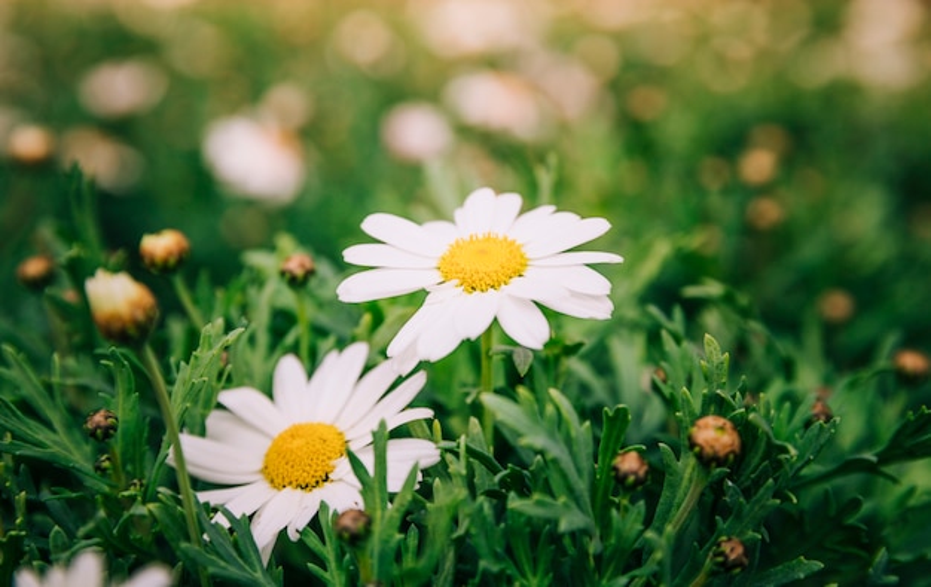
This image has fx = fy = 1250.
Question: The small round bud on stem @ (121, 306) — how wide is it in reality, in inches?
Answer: 0.4 inches

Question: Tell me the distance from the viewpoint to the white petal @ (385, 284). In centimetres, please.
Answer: 19.7 centimetres

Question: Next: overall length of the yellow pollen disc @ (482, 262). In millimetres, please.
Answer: 14 millimetres

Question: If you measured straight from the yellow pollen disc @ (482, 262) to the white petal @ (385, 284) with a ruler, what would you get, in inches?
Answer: 0.6 inches

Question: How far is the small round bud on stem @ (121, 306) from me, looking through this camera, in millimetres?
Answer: 173 millimetres

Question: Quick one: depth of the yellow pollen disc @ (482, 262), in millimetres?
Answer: 197 millimetres

